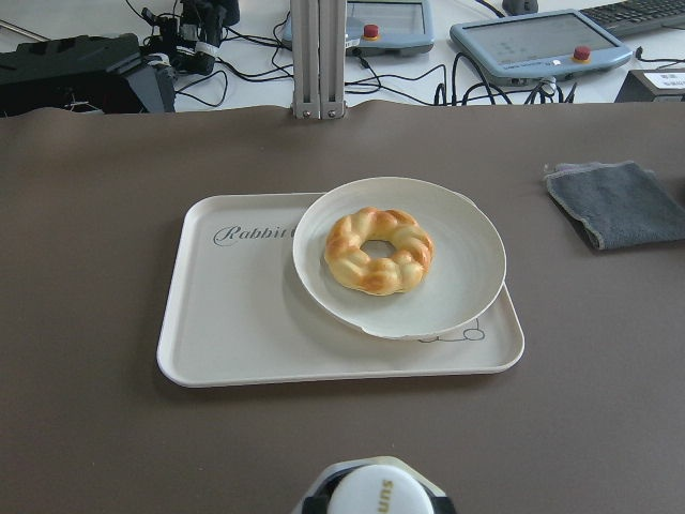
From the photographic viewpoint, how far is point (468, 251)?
0.49m

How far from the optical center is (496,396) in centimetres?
40.1

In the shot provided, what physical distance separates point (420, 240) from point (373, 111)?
0.27m

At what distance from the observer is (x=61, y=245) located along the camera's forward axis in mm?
496

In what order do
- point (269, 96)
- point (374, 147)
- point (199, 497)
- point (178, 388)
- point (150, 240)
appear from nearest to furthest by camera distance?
point (199, 497) < point (178, 388) < point (150, 240) < point (374, 147) < point (269, 96)

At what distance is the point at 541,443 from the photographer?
377 millimetres

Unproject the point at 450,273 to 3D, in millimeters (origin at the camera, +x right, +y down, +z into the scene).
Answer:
(103, 13, 478)

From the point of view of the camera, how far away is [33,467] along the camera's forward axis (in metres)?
0.36

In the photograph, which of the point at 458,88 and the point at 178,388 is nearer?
the point at 178,388

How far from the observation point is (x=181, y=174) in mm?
573

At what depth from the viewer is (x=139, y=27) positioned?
1.05 metres

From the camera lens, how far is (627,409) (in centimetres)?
39.6

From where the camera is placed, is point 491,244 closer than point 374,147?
Yes

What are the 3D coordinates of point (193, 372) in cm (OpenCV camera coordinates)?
(-12.3, 9.2, 40.7)

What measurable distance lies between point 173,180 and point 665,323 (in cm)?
52.0

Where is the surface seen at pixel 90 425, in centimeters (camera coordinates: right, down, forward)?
(-19.2, 12.6, 37.7)

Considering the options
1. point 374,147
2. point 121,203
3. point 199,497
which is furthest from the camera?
point 374,147

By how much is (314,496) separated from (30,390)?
0.32 metres

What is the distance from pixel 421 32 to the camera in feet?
3.27

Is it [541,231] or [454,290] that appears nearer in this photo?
[454,290]

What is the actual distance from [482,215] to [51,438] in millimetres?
418

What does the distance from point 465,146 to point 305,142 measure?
7.82 inches

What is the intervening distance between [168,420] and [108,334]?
10.3cm
